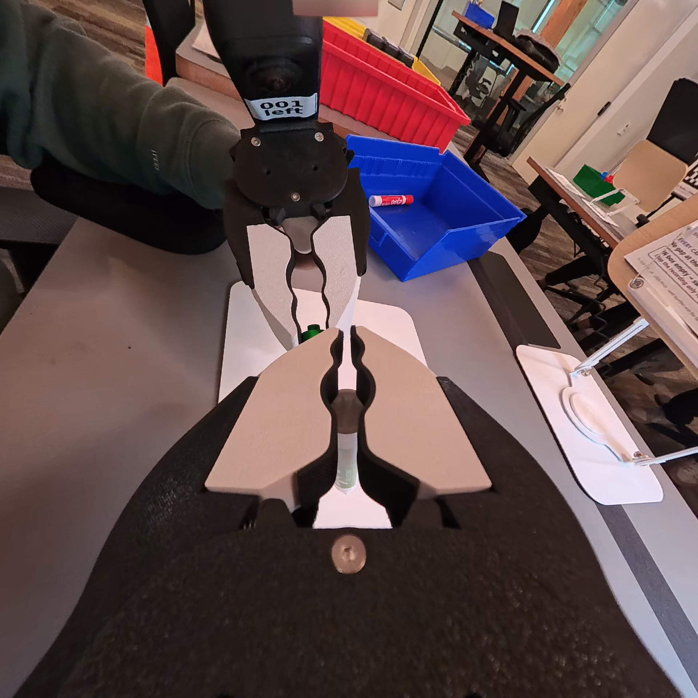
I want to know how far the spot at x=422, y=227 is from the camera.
0.577 m.
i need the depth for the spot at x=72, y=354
0.221 m.
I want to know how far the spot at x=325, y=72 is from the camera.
0.636 m.
